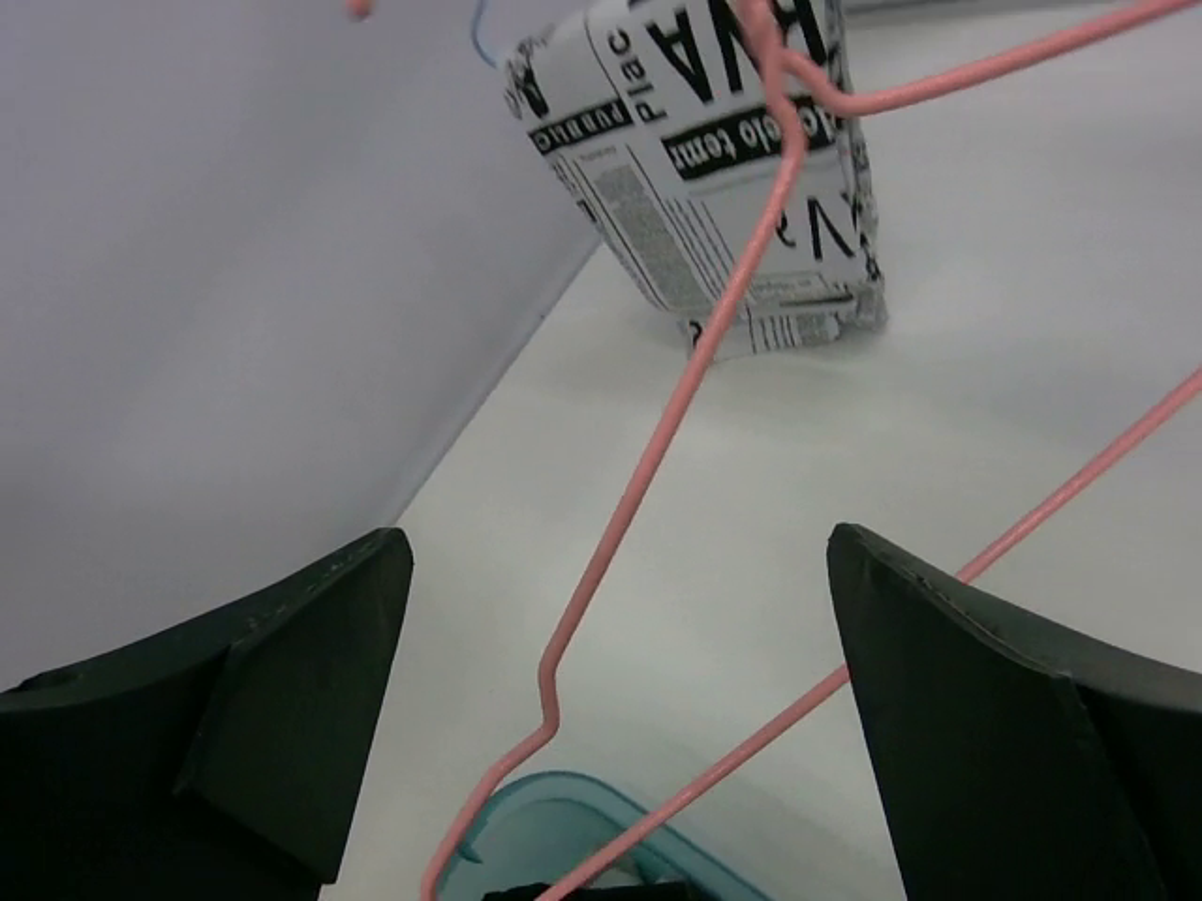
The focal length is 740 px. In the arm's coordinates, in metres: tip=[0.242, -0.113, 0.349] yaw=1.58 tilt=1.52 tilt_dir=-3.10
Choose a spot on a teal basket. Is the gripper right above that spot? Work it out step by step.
Teal basket: at (545, 821)
Going straight down, the gripper lands at: (940, 821)
Gap right in the picture: about -0.198 m
Gap up in the picture: about 0.005 m
Picture right, in the arm's axes = (cos(yaw), sin(yaw)) = (cos(1.58), sin(1.58)) = (-0.009, 1.000)
Picture up, in the arm's axes = (-sin(yaw), cos(yaw)) = (-1.000, -0.009)
Move = gap right * picture right + gap up * picture up = -0.198 * (-0.009, 1.000) + 0.005 * (-1.000, -0.009) = (-0.003, -0.198) m
Goal = tip + move = (0.242, -0.113) + (-0.003, -0.198) = (0.239, -0.311) m
Length of the move = sqrt((-0.003)^2 + (-0.198)^2) = 0.198 m
Lined up (within 0.02 m)? 0.198 >= 0.02, so no
